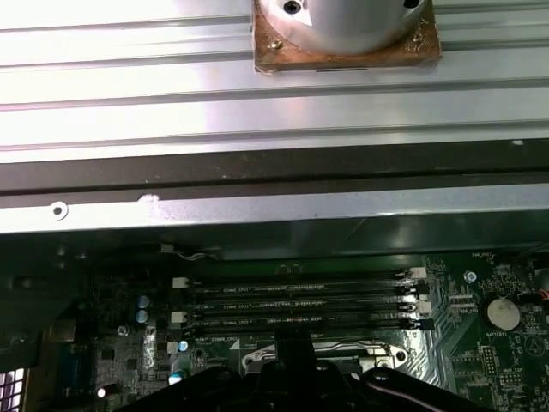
The camera's distance to pixel (x=18, y=21) comes out to 0.311 m.
The distance between the lens and pixel (x=362, y=351) is 0.209 m.
As the crow flies, pixel (x=322, y=202) to pixel (x=277, y=328) is 0.154 m.
The depth of pixel (x=22, y=344) is 0.159 m.
